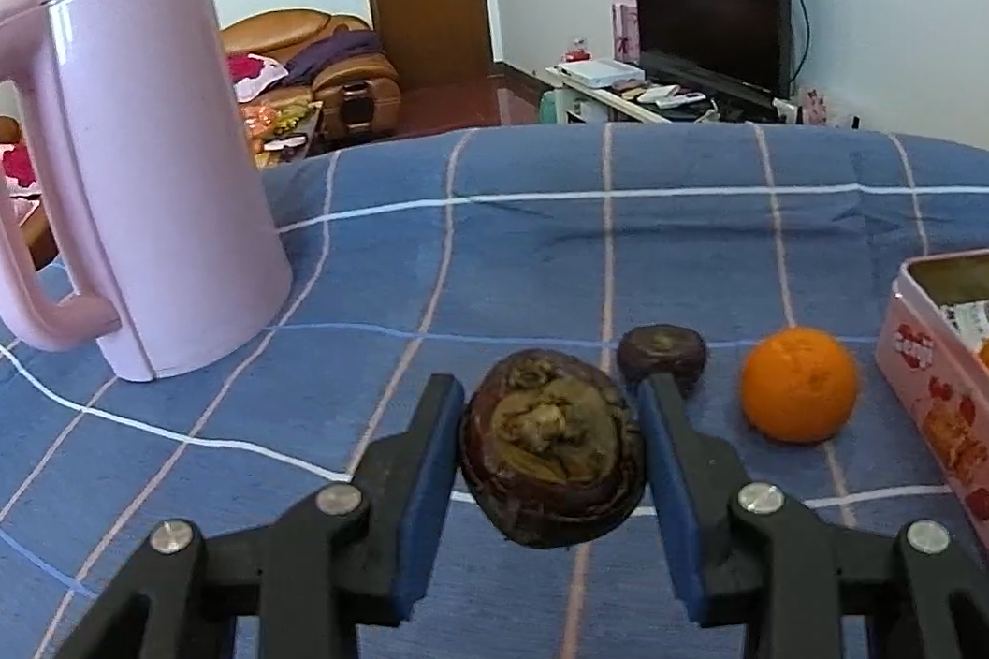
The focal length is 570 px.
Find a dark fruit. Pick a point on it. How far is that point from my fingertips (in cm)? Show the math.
Where the fingertips would meet: pixel (548, 395), depth ≈ 13.1 cm
Dark fruit: pixel (553, 445), depth ≈ 10.0 cm
Ahead = object depth - fingertip depth = 10.0 - 13.1 = -3.1 cm
Right of the fingertips ≈ 0.1 cm
Down from the fingertips ≈ 0.1 cm
Distance = √(ahead² + right² + down²) = √((-3.1)² + 0.1² + 0.1²) = 3.1 cm
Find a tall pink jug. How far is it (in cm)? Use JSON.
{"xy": [168, 241], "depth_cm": 23.7}
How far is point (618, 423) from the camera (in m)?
0.106
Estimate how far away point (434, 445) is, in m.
0.095
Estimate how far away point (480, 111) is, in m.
3.482
